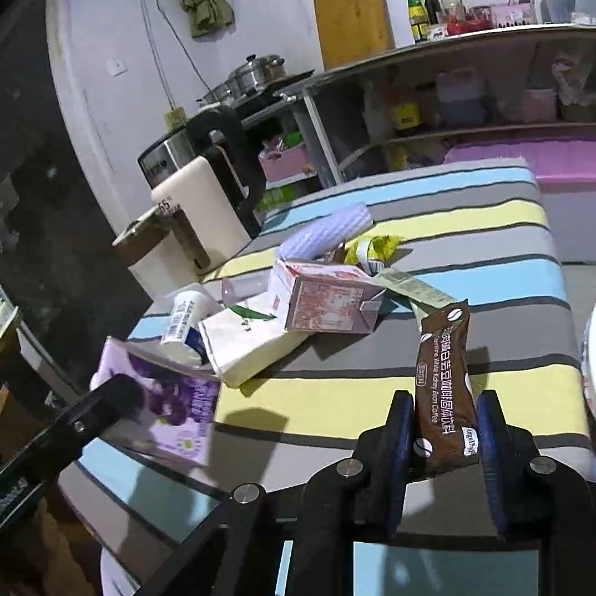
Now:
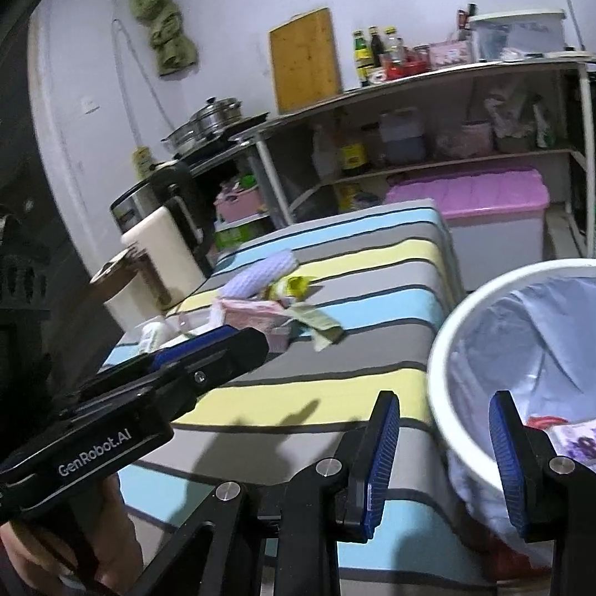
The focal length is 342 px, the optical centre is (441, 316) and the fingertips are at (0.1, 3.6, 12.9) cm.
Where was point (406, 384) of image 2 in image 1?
[564, 385]
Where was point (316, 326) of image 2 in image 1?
[424, 300]
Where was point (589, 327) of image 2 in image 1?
out of view
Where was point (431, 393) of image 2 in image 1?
out of view
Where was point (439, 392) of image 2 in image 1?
out of view
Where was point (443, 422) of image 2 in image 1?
out of view
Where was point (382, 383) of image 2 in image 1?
[533, 382]
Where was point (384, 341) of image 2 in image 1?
[525, 325]
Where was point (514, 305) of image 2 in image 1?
out of view
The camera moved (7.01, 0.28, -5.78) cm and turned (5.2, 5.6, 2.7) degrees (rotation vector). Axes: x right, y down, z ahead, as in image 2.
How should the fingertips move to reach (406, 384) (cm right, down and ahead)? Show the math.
In image 1: (564, 385)
Lens distortion: small
With the camera's turn undone = (564, 385) rotated by (-5.2, -5.6, -2.7) degrees = (533, 410)
Shift in x = 533 - 406 = 127 px
Pixels from centre = 533 - 441 = 92 px
Depth = (focal length · move right - pixels from centre · move ahead) / shift = (342 · 7.01 - 92 · (-5.78)) / 127 = (2397.42 - (-531.76)) / 127 = 2929.18 / 127 = 23.1 cm
Right of the camera = (x - centre x) · depth / focal length = (406 - 441) · 23.1 / 342 = -2.4 cm
Down from the camera = (y - centre y) · depth / focal length = (384 - 316) · 23.1 / 342 = 4.6 cm
From the fingertips = (right, down, depth) - fingertips = (-2.4, 4.6, 23.1) - (0.1, 3.6, 12.9) = (-2.5, 1.0, 10.2) cm
If I closed now, would that point be between the fingertips? no
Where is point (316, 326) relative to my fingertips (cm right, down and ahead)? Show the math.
In image 1: (424, 300)
Lens distortion: too large to triangulate
Estimated depth ≈ 26.0 cm
Right of the camera ≈ -10.0 cm
Down from the camera ≈ 0.8 cm
From the fingertips = (right, down, depth) - fingertips = (-10.0, 0.8, 26.0) - (0.1, 3.6, 12.9) = (-10.1, -2.8, 13.1) cm
If I closed now, would that point be between the fingertips? no
